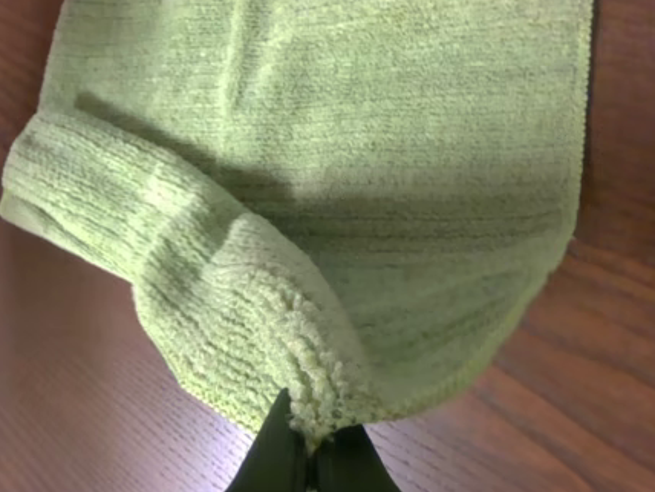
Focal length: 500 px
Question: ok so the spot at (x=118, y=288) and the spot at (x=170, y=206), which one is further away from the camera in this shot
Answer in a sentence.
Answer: Of the spot at (x=118, y=288) and the spot at (x=170, y=206), the more remote from the camera is the spot at (x=118, y=288).

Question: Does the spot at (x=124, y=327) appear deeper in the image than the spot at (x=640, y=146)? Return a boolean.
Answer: true

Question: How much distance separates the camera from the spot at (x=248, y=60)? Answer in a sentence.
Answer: The spot at (x=248, y=60) lies at roughly 23.3 centimeters from the camera.

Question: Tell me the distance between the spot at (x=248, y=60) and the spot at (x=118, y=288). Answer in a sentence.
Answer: A string stretched from the spot at (x=248, y=60) to the spot at (x=118, y=288) would measure 13.9 centimeters.

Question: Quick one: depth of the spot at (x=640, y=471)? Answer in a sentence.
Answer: From the viewpoint of this photo, the spot at (x=640, y=471) is 17.4 centimeters away.

